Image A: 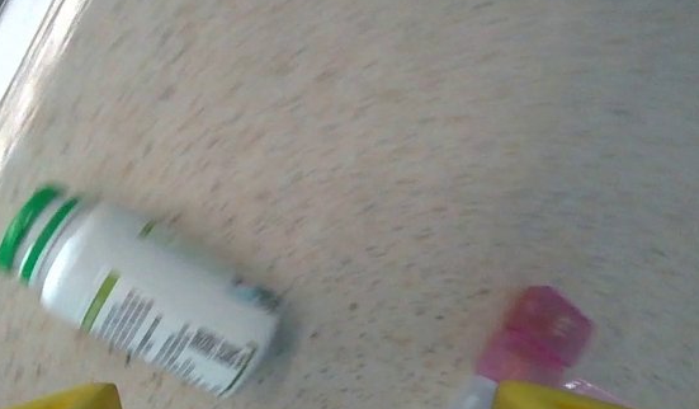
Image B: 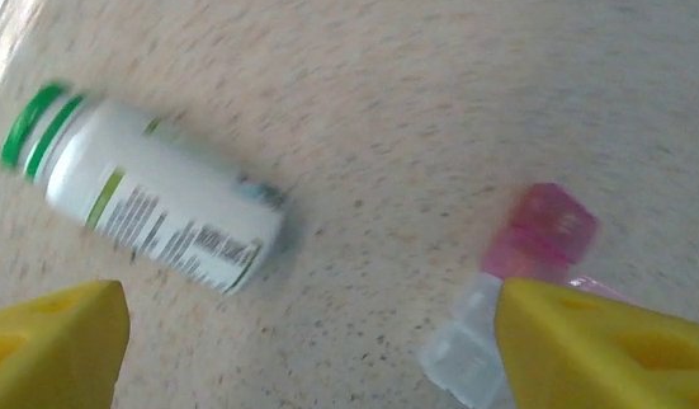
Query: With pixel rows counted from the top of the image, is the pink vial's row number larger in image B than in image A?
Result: no
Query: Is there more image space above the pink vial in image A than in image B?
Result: yes
